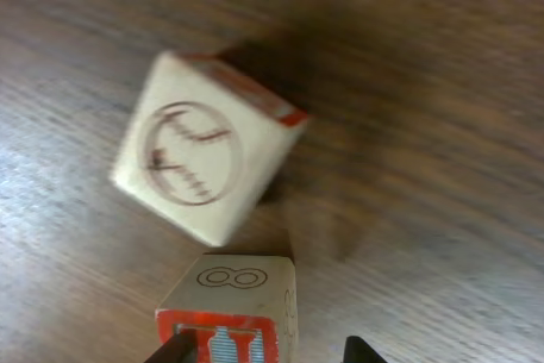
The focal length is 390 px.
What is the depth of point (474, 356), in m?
0.114
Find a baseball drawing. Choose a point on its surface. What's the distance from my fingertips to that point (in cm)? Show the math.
Where the fingertips would meet: pixel (264, 355), depth ≈ 9.5 cm
Baseball drawing: pixel (191, 155), depth ≈ 7.7 cm
Ahead = object depth − fingertip depth = 7.7 − 9.5 = -1.8 cm
Right of the fingertips ≈ -1.5 cm
Down from the fingertips ≈ -4.6 cm
Total distance = √(ahead² + right² + down²) = √((-1.8)² + (-1.5)² + (-4.6)²) = 5.2 cm
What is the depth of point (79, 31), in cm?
10.3
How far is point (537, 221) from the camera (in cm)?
9.7
